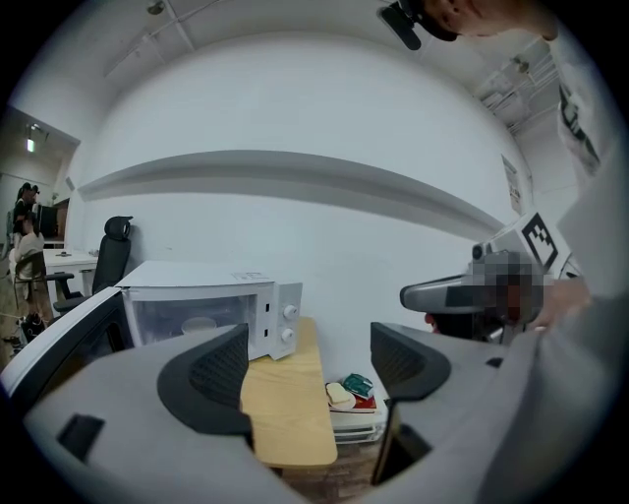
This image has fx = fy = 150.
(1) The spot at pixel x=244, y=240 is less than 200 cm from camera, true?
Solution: yes
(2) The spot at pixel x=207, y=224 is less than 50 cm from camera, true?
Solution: no
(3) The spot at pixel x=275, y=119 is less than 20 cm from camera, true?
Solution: no
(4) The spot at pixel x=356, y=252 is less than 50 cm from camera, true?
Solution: no
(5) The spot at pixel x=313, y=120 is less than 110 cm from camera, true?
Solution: yes
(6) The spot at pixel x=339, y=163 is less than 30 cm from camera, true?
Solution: no
